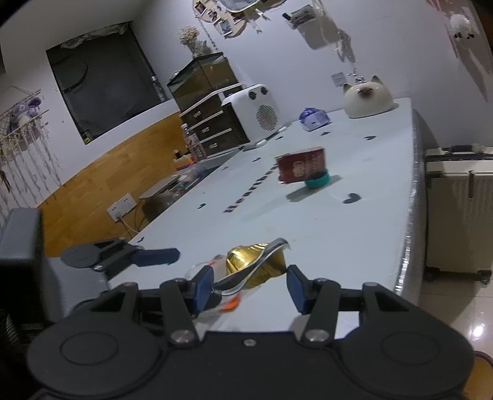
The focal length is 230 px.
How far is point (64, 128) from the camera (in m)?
0.896
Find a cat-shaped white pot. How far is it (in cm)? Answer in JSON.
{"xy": [367, 98], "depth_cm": 58.8}
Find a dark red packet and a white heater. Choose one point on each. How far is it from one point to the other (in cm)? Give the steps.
Dark red packet: pixel (300, 164), depth: about 38.3 cm
White heater: pixel (256, 115), depth: about 85.3 cm
Offset across the image: about 31.3 cm
Depth offset = 85.3 - 38.3 = 47.0 cm
Distance = sqrt(offset across the image^2 + depth offset^2) = sqrt(31.3^2 + 47.0^2) = 56.5 cm
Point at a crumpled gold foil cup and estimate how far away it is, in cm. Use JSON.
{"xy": [243, 257], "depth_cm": 14.4}
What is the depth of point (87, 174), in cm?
101.2
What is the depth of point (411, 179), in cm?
28.1
